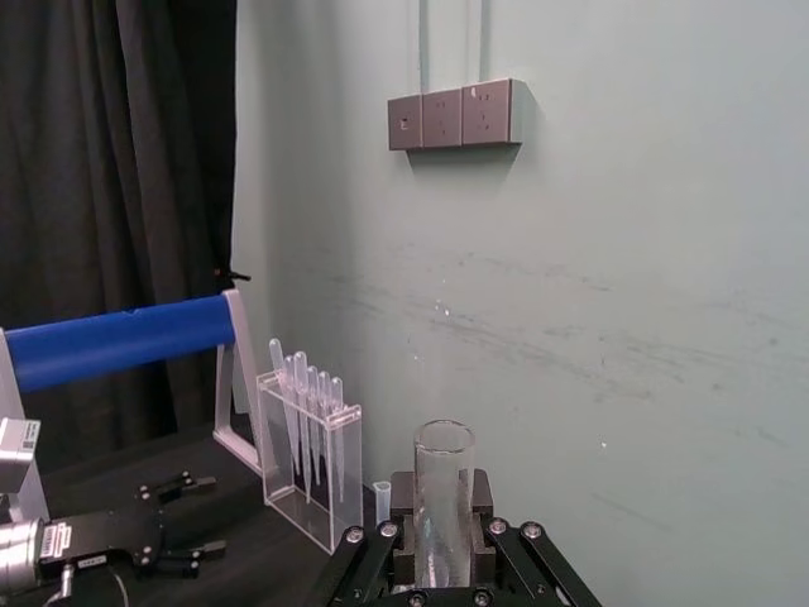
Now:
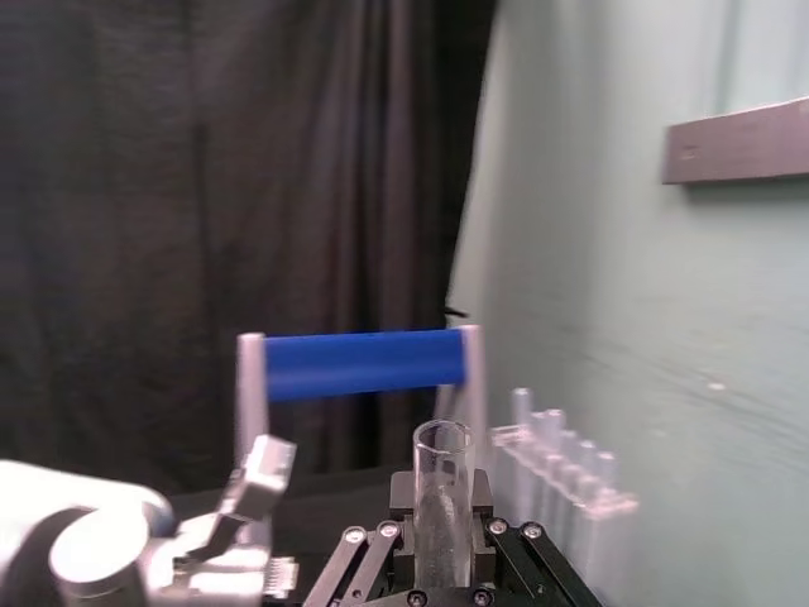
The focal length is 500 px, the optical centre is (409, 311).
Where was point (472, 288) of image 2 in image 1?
[254, 251]
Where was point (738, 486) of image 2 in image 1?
[467, 386]
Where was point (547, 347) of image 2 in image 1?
[324, 298]
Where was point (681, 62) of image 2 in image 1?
[394, 43]
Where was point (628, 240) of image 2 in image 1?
[373, 199]
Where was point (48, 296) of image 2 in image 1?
out of view
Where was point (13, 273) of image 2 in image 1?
out of view
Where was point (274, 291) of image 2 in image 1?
[26, 277]
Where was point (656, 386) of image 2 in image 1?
[407, 319]
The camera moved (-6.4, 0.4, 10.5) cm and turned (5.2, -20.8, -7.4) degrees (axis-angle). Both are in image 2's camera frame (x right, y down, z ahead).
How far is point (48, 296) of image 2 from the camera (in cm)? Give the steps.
Match in image 1: out of view, so can't triangulate
Estimated depth ≈ 106.5 cm
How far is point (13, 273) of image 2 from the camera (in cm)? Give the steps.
Match in image 1: out of view, so can't triangulate
Estimated depth ≈ 103.7 cm
